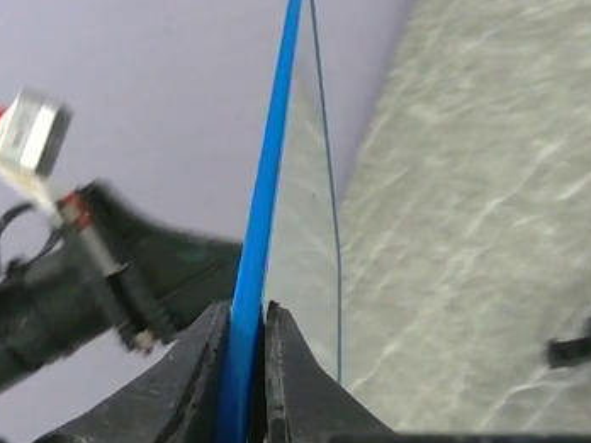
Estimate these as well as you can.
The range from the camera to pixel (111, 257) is 36 cm.
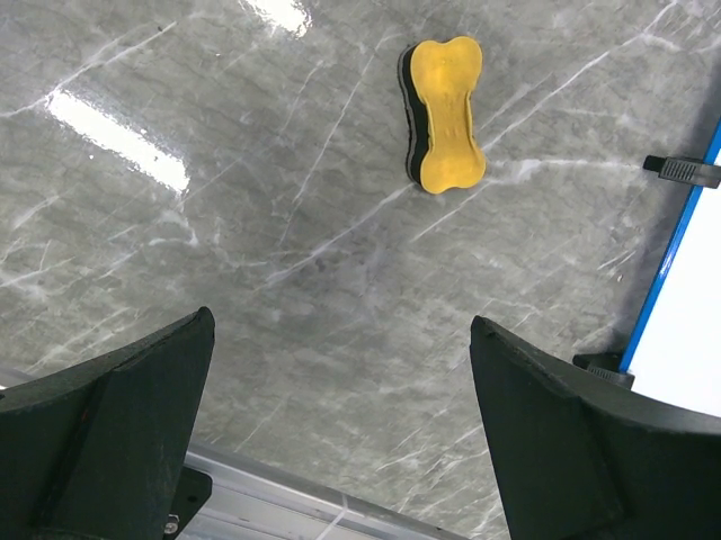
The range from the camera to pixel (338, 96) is 22 cm.
